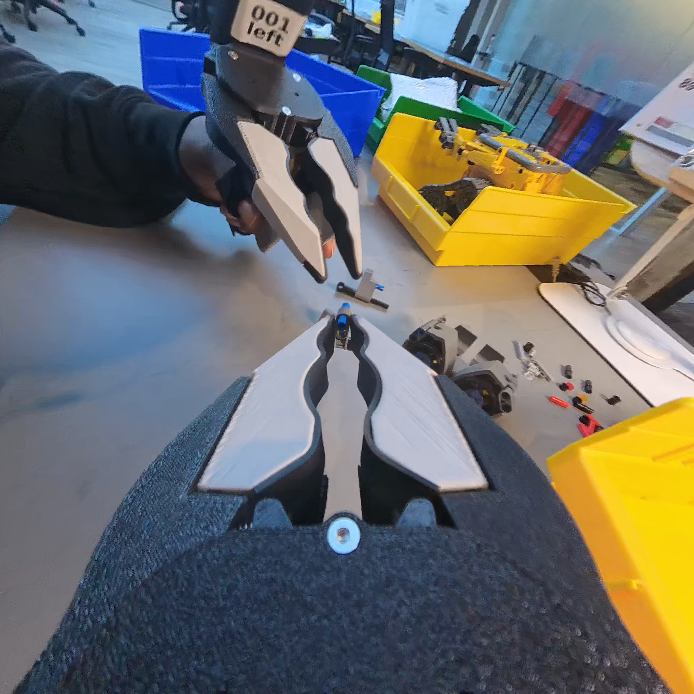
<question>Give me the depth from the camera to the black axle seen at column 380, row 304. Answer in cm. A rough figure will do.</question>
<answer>28</answer>
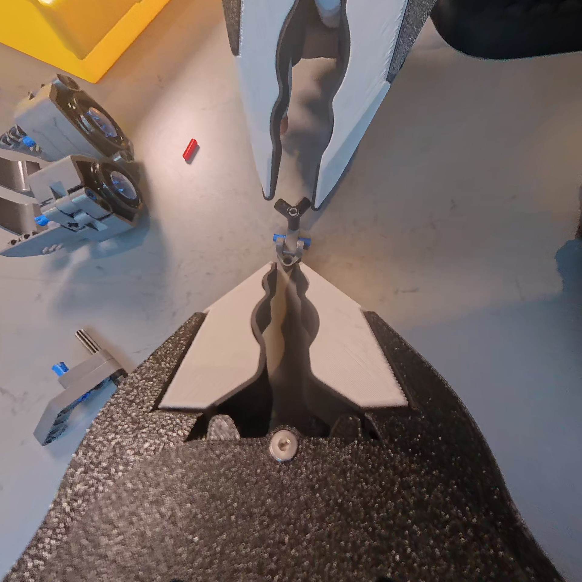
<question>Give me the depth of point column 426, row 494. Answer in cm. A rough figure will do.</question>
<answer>5</answer>
